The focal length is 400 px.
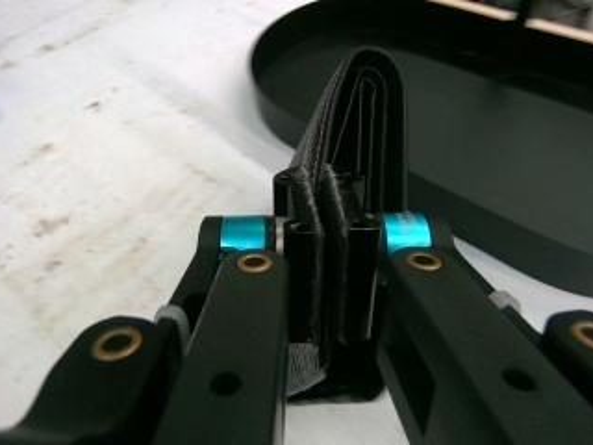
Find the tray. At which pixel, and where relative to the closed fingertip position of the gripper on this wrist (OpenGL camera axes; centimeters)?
(538, 130), offset (14.1, 6.4, -13.5)

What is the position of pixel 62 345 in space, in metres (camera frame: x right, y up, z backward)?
(-0.112, -0.059, -0.187)

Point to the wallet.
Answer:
(365, 106)

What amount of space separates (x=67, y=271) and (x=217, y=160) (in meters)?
0.107

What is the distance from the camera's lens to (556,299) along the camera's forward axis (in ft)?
0.613

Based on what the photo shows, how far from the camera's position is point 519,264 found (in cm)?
19.2

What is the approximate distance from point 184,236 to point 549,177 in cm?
20.4

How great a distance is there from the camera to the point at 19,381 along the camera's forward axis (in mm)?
177

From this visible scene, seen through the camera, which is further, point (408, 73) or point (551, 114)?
point (408, 73)

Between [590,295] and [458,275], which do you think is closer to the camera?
[458,275]

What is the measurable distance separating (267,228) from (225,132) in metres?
0.187

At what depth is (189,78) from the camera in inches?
12.22

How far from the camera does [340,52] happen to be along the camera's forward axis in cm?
31.3

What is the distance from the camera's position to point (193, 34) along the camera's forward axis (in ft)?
1.155

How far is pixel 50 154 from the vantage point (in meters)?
0.269

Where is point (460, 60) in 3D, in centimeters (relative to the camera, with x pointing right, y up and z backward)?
(11.7, 11.6, -29.1)

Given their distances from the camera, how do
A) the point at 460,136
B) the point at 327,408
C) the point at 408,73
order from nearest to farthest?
the point at 327,408 → the point at 460,136 → the point at 408,73

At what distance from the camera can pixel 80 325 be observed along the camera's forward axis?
0.192 m

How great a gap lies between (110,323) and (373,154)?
3.95 inches
